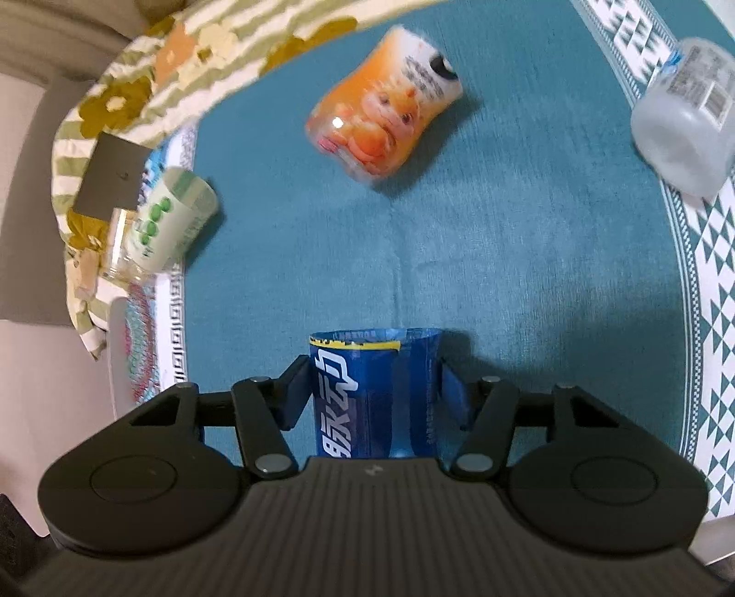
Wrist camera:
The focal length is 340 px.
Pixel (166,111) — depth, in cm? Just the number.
74.7
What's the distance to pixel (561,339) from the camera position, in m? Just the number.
0.157
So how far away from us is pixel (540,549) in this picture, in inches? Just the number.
1.3
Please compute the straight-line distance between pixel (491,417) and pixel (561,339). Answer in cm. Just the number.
10.9
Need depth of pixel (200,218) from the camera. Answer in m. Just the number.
0.264
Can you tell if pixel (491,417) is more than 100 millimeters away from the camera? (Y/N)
N
